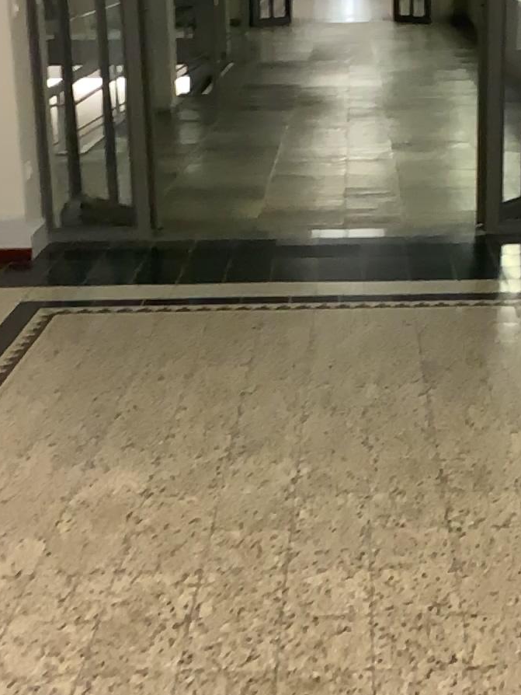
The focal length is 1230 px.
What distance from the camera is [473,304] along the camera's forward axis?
4.77m

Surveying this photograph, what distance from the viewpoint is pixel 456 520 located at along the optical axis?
3187 millimetres

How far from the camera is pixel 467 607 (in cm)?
279

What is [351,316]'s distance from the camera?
4708mm

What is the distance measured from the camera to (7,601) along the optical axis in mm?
2900

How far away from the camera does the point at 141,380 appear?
4.17 meters

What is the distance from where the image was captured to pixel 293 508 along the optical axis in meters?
3.28

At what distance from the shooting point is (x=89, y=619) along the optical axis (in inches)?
111

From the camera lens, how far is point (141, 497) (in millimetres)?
3379
